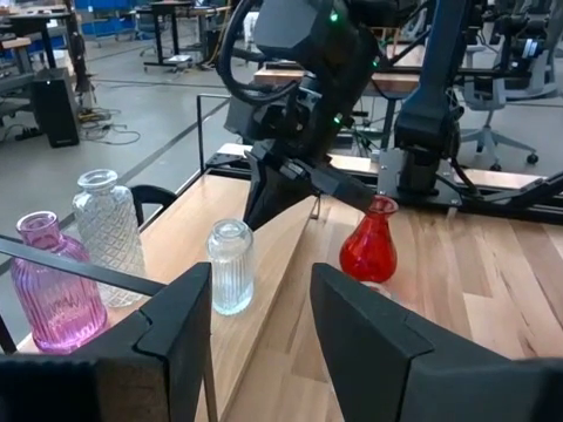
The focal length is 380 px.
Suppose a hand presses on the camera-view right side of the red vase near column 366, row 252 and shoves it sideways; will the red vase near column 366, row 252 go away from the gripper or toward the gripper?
Toward the gripper
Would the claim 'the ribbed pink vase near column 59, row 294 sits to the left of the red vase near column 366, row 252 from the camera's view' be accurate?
Yes
